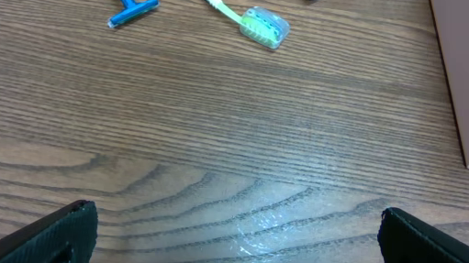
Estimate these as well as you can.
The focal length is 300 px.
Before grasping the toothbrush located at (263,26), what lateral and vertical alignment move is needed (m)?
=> right: 0.021 and up: 0.032
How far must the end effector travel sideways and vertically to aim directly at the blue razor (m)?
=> left: 0.078 and up: 0.044
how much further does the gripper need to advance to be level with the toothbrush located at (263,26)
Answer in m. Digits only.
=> 0.164
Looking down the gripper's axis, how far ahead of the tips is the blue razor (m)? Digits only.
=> 0.170
